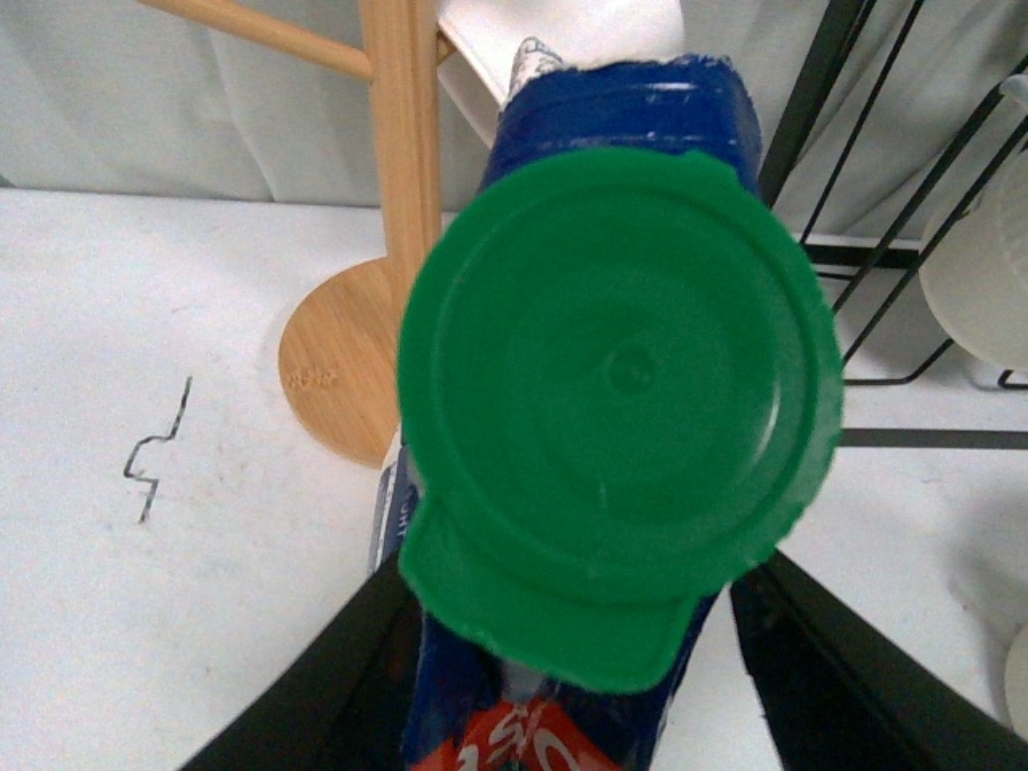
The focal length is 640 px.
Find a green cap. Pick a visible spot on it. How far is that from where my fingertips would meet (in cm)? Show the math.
Where the fingertips would meet: at (570, 531), depth ≈ 10.2 cm
Green cap: at (622, 370), depth ≈ 5.6 cm
Forward = object depth − fingertip depth = 5.6 − 10.2 = -4.6 cm
Right of the fingertips ≈ 0.0 cm
Down from the fingertips ≈ -2.4 cm
Distance = √(forward² + right² + down²) = √((-4.6)² + 0.0² + (-2.4)²) = 5.2 cm
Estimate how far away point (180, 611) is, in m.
0.228
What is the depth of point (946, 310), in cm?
24.9
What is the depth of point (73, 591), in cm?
23.0
